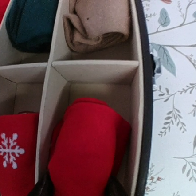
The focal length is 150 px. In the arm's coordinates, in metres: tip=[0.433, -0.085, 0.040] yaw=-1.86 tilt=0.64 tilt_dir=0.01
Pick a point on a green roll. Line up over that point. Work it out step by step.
Green roll: at (32, 24)
Spot straight below the gripper: (78, 180)
Gap right in the picture: about -0.037 m
Gap up in the picture: about 0.122 m
Picture right, in the arm's axes = (cos(yaw), sin(yaw)) = (cos(-1.86), sin(-1.86)) = (-0.285, -0.958)
Picture up, in the arm's axes = (-sin(yaw), cos(yaw)) = (0.958, -0.285)
Move = gap right * picture right + gap up * picture up = -0.037 * (-0.285, -0.958) + 0.122 * (0.958, -0.285) = (0.127, 0.001) m
Goal = tip + move = (0.433, -0.085) + (0.127, 0.001) = (0.560, -0.084) m
Length of the move = sqrt(0.127^2 + 0.001^2) = 0.127 m
Lined up to begin with (within 0.02 m)? 0.127 >= 0.02, so no
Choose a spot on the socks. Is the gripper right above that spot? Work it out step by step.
Socks: at (87, 151)
Spot straight below the gripper: (78, 180)
Gap right in the picture: about 0.010 m
Gap up in the picture: about 0.024 m
Picture right, in the arm's axes = (cos(yaw), sin(yaw)) = (cos(-1.86), sin(-1.86)) = (-0.285, -0.958)
Picture up, in the arm's axes = (-sin(yaw), cos(yaw)) = (0.958, -0.285)
Move = gap right * picture right + gap up * picture up = 0.010 * (-0.285, -0.958) + 0.024 * (0.958, -0.285) = (0.020, -0.016) m
Goal = tip + move = (0.433, -0.085) + (0.020, -0.016) = (0.453, -0.101) m
Length of the move = sqrt(0.020^2 + (-0.016)^2) = 0.026 m
Lined up (within 0.02 m)? 0.026 >= 0.02, so no
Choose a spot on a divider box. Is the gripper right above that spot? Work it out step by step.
Divider box: at (142, 115)
Spot straight below the gripper: (78, 180)
Gap right in the picture: about 0.040 m
Gap up in the picture: about 0.043 m
Picture right, in the arm's axes = (cos(yaw), sin(yaw)) = (cos(-1.86), sin(-1.86)) = (-0.285, -0.958)
Picture up, in the arm's axes = (-sin(yaw), cos(yaw)) = (0.958, -0.285)
Move = gap right * picture right + gap up * picture up = 0.040 * (-0.285, -0.958) + 0.043 * (0.958, -0.285) = (0.030, -0.051) m
Goal = tip + move = (0.433, -0.085) + (0.030, -0.051) = (0.463, -0.136) m
Length of the move = sqrt(0.030^2 + (-0.051)^2) = 0.059 m
Lined up (within 0.02 m)? 0.059 >= 0.02, so no
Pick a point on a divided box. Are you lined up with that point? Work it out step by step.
Divided box: at (146, 133)
Spot straight below the gripper: (78, 180)
Gap right in the picture: about 0.043 m
Gap up in the picture: about 0.032 m
Picture right, in the arm's axes = (cos(yaw), sin(yaw)) = (cos(-1.86), sin(-1.86)) = (-0.285, -0.958)
Picture up, in the arm's axes = (-sin(yaw), cos(yaw)) = (0.958, -0.285)
Move = gap right * picture right + gap up * picture up = 0.043 * (-0.285, -0.958) + 0.032 * (0.958, -0.285) = (0.018, -0.050) m
Goal = tip + move = (0.433, -0.085) + (0.018, -0.050) = (0.451, -0.135) m
Length of the move = sqrt(0.018^2 + (-0.050)^2) = 0.053 m
Lined up (within 0.02 m)? 0.053 >= 0.02, so no
